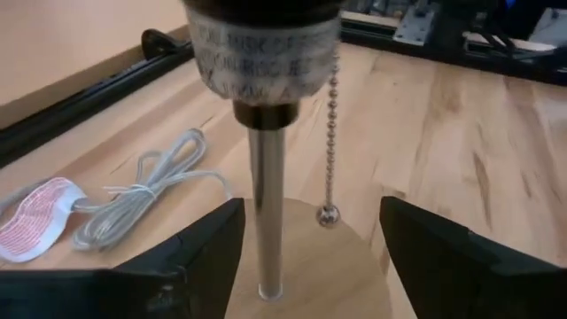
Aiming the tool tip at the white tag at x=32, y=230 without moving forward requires 21.1 cm to the left and 7.2 cm down.
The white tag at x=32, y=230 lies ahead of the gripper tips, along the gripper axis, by 9.5 cm.
